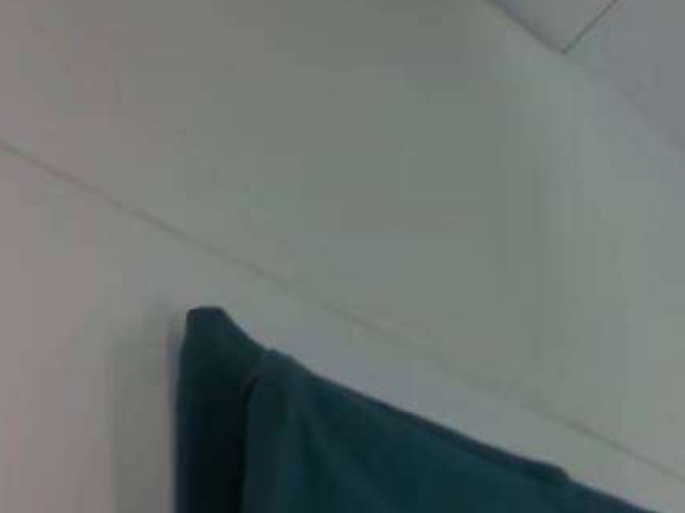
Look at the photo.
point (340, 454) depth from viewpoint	13.5 in.
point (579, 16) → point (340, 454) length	29.9 in.
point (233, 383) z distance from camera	13.1 in.
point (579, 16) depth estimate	39.1 in.
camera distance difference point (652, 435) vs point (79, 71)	5.4 in.
